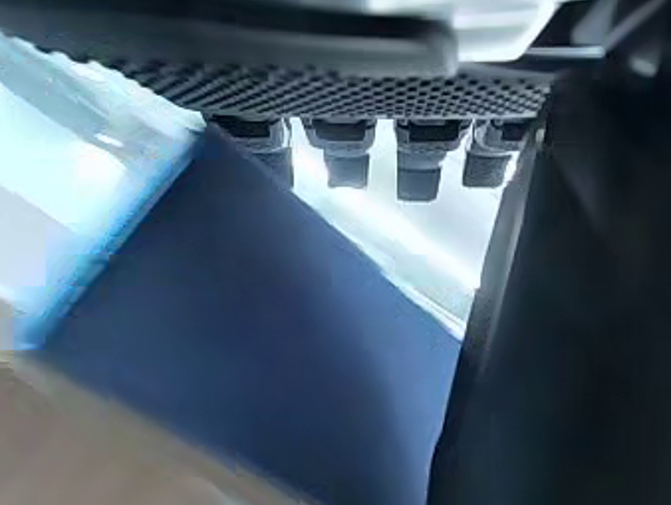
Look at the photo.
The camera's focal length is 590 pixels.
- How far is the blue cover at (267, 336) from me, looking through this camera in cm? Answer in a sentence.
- It's 8.6 cm away.
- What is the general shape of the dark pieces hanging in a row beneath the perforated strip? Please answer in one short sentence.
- They are roughly rectangular and block-like.
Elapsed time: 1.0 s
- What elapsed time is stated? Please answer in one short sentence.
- The stated elapsed time is 1.0 s.
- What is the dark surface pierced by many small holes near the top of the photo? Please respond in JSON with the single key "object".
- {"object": "perforated mesh panel"}
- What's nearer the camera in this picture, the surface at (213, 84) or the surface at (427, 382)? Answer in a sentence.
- That would be the surface at (213, 84).
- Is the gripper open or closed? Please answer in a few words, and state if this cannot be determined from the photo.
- It cannot be determined.
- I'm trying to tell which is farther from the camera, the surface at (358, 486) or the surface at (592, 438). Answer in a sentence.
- It's the surface at (358, 486).
